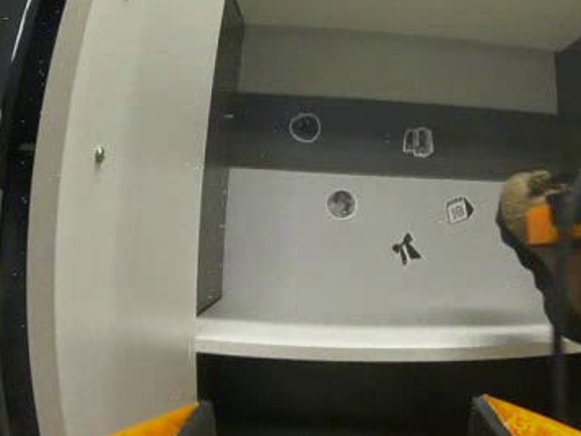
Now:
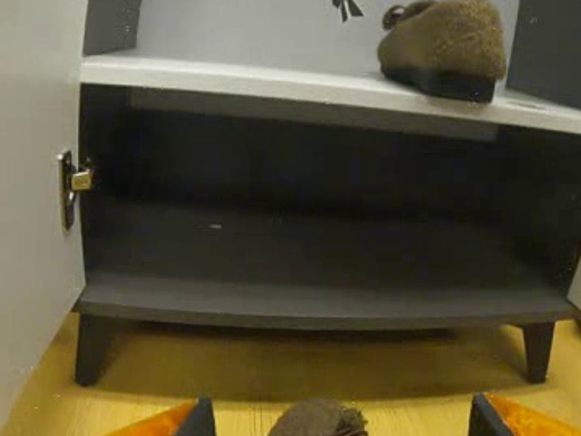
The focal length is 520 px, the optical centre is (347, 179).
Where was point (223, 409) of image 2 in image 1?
out of view
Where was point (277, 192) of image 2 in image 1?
[359, 409]
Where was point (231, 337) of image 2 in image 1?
out of view
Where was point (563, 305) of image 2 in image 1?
out of view
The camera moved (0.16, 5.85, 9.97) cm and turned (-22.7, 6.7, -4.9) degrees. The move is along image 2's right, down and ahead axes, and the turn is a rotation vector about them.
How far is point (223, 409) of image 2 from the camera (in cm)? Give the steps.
In image 1: out of view, so can't triangulate
Depth ≈ 41.1 cm
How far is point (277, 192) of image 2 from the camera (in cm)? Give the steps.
In image 1: (359, 409)
Lens distortion: too large to triangulate
Depth ≈ 65.5 cm
